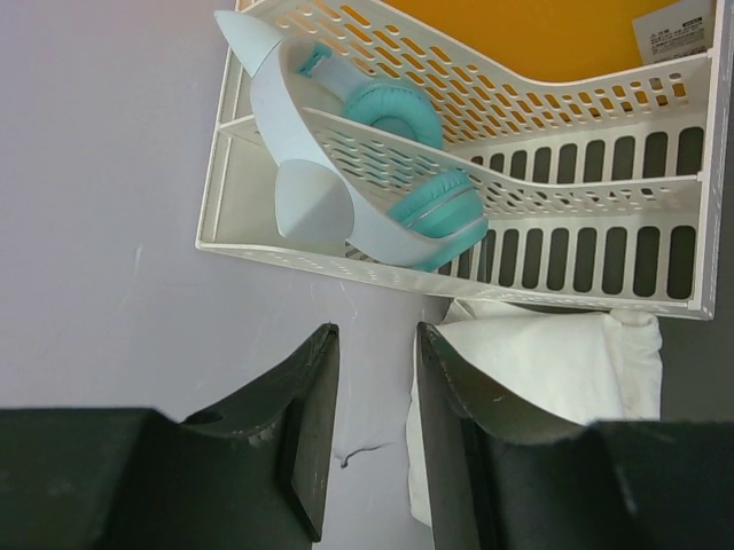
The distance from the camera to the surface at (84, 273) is 248 millimeters.
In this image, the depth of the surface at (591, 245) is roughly 389 millimeters.
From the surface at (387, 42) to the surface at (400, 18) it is 28 millimeters.
